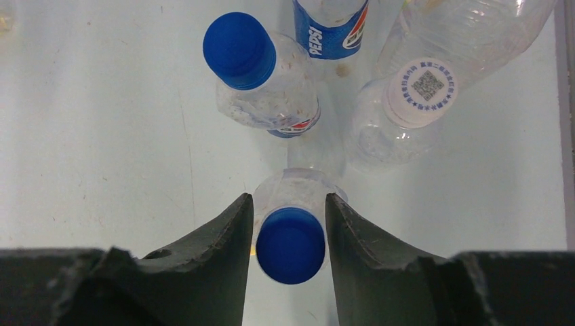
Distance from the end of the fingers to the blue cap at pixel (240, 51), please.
7.3cm
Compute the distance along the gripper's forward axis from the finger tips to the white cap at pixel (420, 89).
3.2cm
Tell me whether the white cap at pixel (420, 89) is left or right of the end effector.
right
